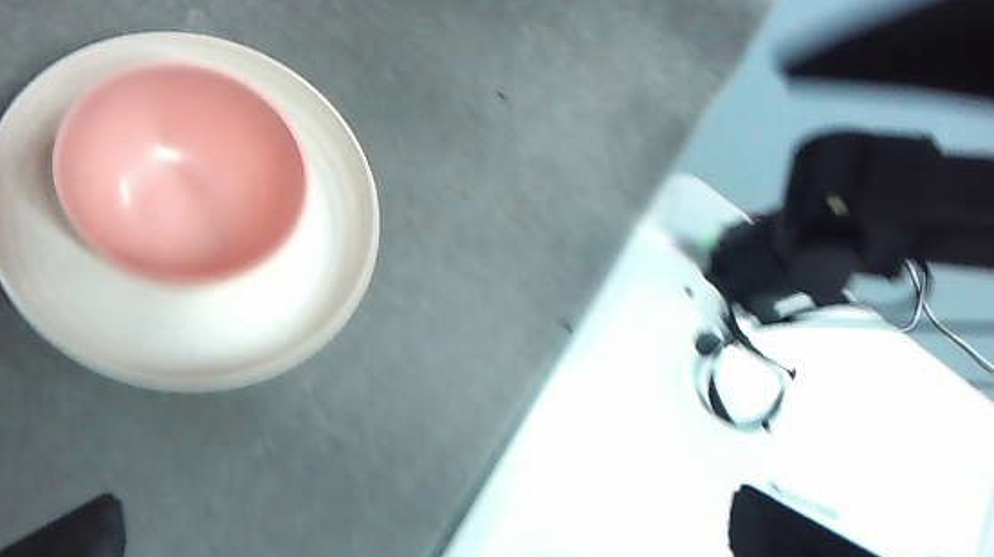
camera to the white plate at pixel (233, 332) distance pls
I'd estimate 45 cm.
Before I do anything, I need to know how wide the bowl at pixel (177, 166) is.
Looks like 12 cm.
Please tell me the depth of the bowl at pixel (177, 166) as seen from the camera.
It's roughly 46 cm from the lens.
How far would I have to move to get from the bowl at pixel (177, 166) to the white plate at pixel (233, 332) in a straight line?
About 10 cm apart.
